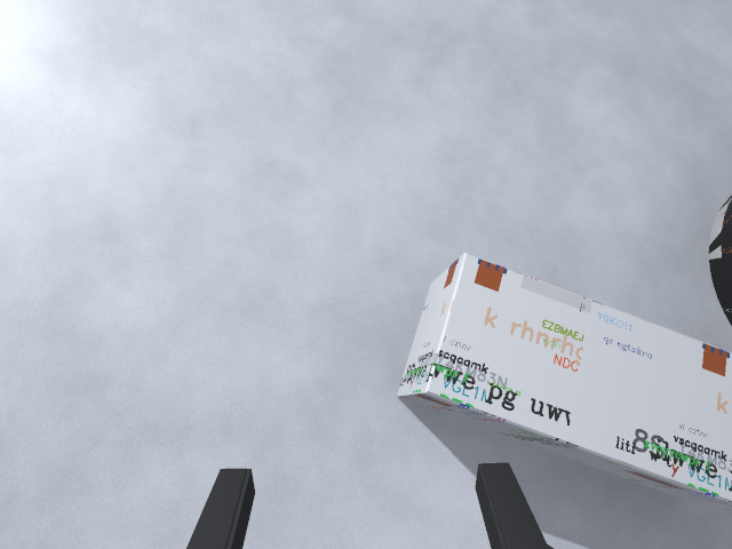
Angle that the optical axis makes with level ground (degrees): 72°
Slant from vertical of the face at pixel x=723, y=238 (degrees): 18°
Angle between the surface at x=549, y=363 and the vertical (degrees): 90°
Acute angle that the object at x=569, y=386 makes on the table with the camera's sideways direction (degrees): 19°
